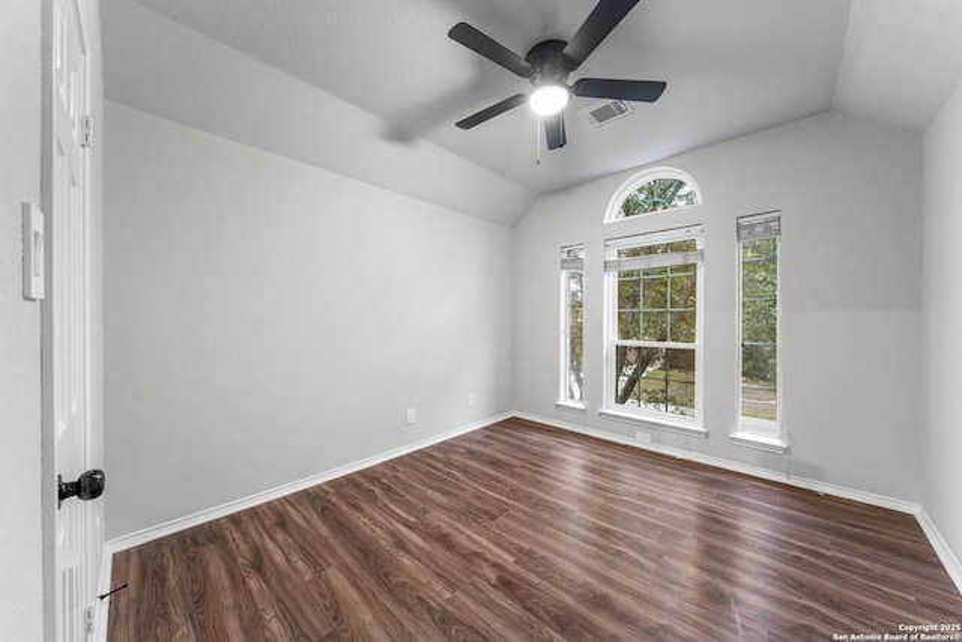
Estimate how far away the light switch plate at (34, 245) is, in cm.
53.5
